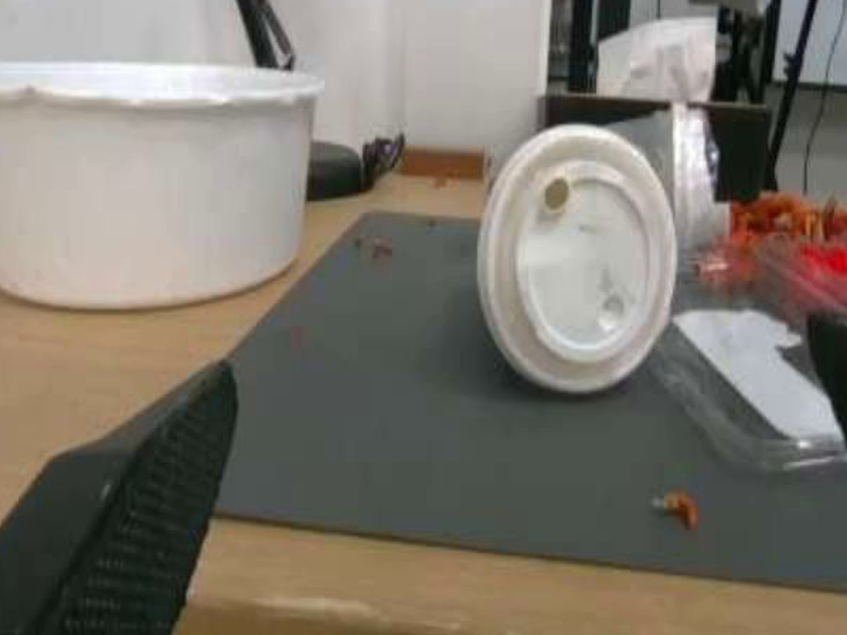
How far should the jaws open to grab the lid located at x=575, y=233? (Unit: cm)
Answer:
Just about 8.8 cm.
